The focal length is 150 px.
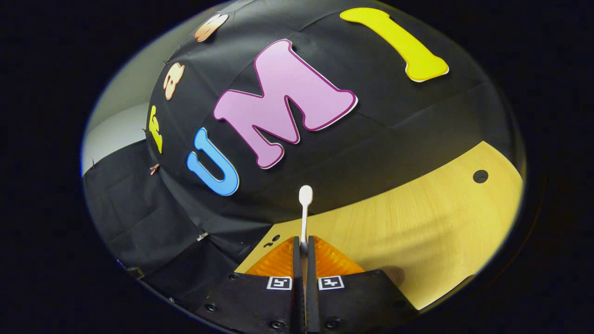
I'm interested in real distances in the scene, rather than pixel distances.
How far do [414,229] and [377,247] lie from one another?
104mm

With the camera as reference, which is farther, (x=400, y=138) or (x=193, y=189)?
(x=193, y=189)

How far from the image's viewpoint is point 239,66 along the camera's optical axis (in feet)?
1.001

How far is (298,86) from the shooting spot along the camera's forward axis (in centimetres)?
30.8

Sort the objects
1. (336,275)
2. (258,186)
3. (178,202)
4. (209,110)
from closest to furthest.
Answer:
(336,275) → (209,110) → (258,186) → (178,202)

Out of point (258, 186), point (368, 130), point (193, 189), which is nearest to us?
point (368, 130)

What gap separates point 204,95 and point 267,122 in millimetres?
295

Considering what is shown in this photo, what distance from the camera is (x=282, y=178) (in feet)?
1.641

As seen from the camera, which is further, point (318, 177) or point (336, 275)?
point (318, 177)

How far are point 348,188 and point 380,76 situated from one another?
0.381 m

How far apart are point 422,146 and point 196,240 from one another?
53.78 inches

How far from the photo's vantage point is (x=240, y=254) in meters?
0.955

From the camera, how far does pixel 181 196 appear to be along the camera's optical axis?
0.842 m

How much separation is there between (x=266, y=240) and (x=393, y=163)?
0.715 m

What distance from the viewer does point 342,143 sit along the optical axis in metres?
0.364

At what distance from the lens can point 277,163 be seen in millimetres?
465

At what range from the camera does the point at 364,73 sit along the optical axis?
24.1 cm

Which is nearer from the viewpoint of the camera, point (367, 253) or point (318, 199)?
point (367, 253)

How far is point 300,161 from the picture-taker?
43.6 centimetres

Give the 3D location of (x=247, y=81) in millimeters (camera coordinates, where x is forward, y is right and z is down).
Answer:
(329, -143, -286)

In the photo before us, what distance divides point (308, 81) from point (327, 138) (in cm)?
17.1

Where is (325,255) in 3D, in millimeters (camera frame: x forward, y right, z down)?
(96, 21, 73)

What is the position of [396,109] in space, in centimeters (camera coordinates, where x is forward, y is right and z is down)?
(26.5, 23.2, -16.5)
